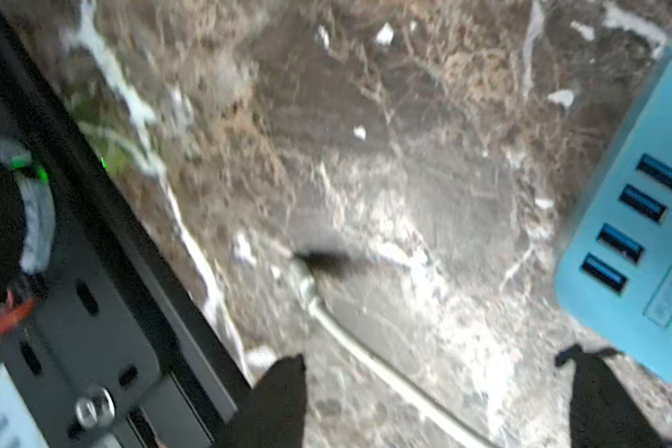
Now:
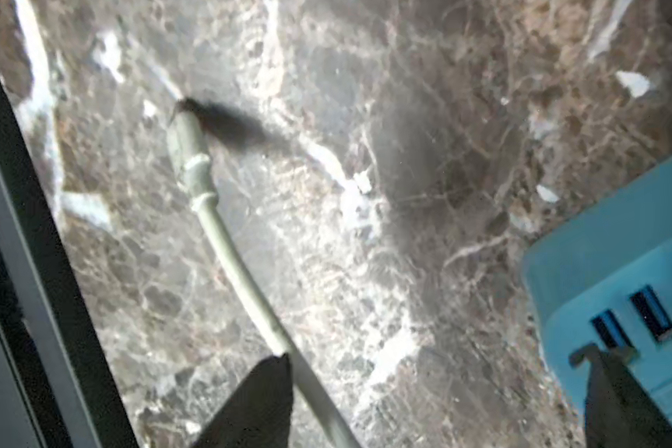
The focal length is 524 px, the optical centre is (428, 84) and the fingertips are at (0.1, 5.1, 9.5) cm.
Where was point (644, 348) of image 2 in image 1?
[628, 272]
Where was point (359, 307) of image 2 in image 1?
[456, 351]
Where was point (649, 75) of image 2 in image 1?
[569, 87]
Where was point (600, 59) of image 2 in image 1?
[532, 94]
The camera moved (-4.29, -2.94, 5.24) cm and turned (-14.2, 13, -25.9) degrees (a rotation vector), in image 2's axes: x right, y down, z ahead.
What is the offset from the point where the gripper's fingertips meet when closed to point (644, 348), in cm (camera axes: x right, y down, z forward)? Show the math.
In image 1: (628, 272)
Lens distortion: small
With the camera's turn undone = (628, 272) rotated by (14.2, -13, 25.9) degrees = (433, 169)
Disparity in x = 433 - 644 = -211 px
Pixels from centre = 433 - 428 = 5 px
Depth = (focal length * move right - pixels from centre * move ahead) / disparity = (524 * (-4.29) - 5 * 5.24) / (-211) = (-2247.96 - 26.2) / (-211) = -2274.16 / (-211) = 10.8 cm
Right of the camera ~ 4.5 cm
Down from the camera ~ 5.1 cm
From the fingertips = (right, down, depth) - fingertips = (4.5, 5.1, 10.8) - (0.1, 5.1, 9.5) = (4.4, 0.0, 1.3) cm
Between the fingers? maybe
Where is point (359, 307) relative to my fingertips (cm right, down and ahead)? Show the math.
In image 1: (456, 351)
Lens distortion: small
With the camera's turn undone = (456, 351) rotated by (14.2, -13, 25.9) degrees = (256, 174)
Disparity in y = 174 - 307 = -133 px
Pixels from centre = 174 - 84 = 90 px
Depth = (focal length * move down - pixels from centre * move ahead) / disparity = (524 * (-2.94) - 90 * 5.24) / (-133) = (-1540.56 - 471.6) / (-133) = -2012.16 / (-133) = 15.1 cm
Right of the camera ~ -2.0 cm
Down from the camera ~ 6.0 cm
From the fingertips = (right, down, depth) - fingertips = (-2.0, 6.0, 15.1) - (0.1, 5.1, 9.5) = (-2.1, 0.9, 5.6) cm
Between the fingers? no
